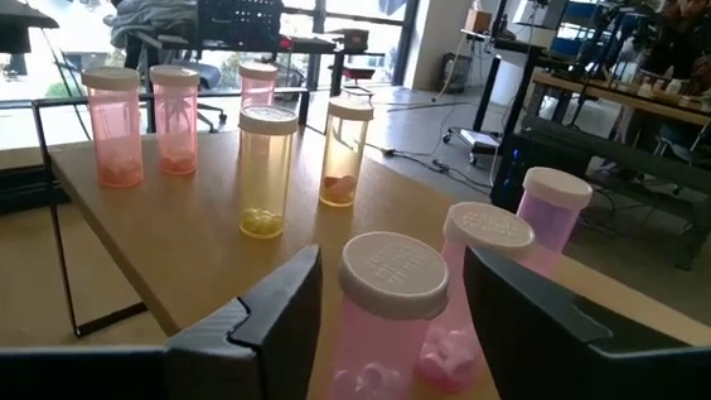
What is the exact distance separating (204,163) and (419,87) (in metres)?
5.452

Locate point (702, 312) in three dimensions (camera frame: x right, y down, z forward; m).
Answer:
(1.727, 0.559, 2.002)

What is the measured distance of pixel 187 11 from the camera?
206.2cm

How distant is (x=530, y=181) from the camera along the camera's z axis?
165 millimetres

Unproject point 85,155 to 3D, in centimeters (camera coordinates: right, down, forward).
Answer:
(-16.9, -2.8, 25.6)

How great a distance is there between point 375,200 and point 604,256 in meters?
2.545

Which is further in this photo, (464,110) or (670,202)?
(464,110)

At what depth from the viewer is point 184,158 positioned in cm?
25.3

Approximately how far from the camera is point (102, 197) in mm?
219

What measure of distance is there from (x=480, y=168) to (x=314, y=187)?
3.152 m

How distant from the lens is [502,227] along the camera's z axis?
0.122 meters

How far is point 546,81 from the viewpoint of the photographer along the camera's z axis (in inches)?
102.62

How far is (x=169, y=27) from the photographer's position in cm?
208.1

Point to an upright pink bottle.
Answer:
(386, 329)

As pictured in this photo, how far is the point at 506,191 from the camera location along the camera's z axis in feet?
8.665

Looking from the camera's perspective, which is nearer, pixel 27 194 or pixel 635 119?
pixel 27 194

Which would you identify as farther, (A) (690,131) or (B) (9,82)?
(A) (690,131)

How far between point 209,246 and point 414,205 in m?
0.133
